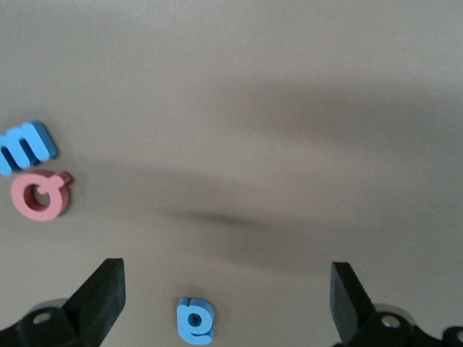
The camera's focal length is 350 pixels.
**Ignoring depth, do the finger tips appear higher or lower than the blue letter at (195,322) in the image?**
higher

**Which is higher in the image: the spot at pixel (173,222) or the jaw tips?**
the spot at pixel (173,222)

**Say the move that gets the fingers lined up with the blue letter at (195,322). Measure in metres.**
0.03 left, 0.07 down

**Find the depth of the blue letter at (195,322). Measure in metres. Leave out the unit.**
0.24

